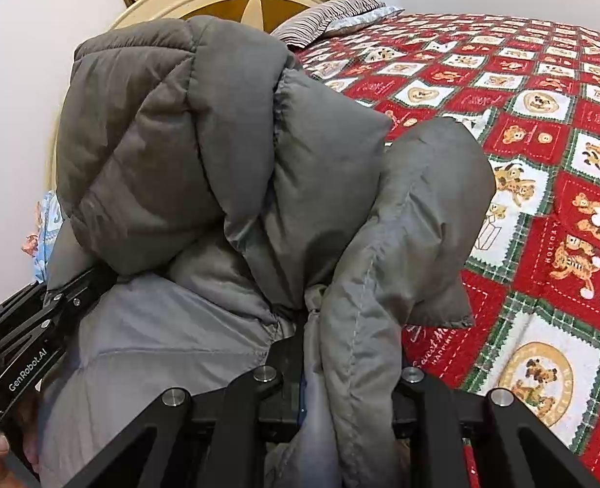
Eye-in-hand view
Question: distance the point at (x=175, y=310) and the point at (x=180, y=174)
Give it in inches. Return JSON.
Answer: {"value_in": 2.6}

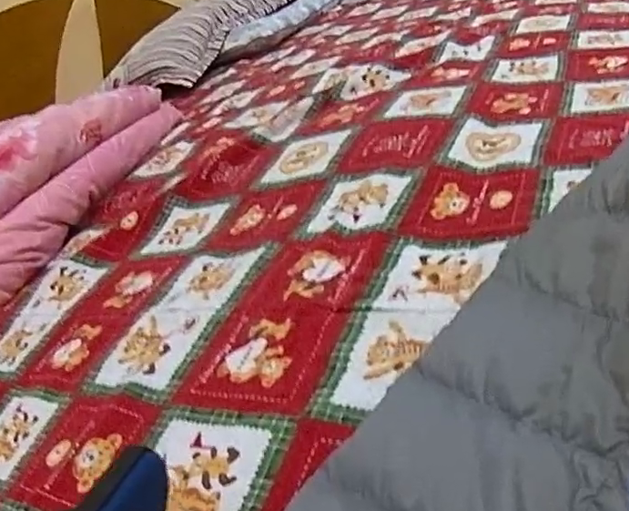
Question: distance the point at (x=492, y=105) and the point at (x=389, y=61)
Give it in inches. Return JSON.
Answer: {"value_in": 9.6}

